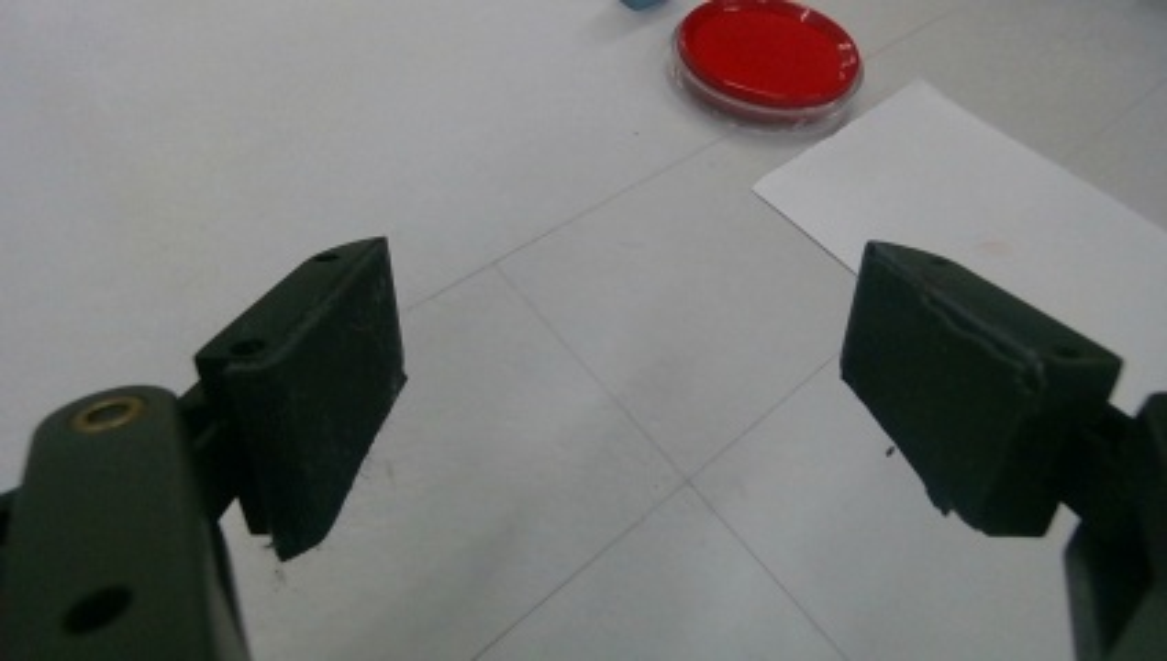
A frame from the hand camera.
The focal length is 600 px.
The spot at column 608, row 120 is 0.0 cm above the table.
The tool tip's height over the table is 6.7 cm.
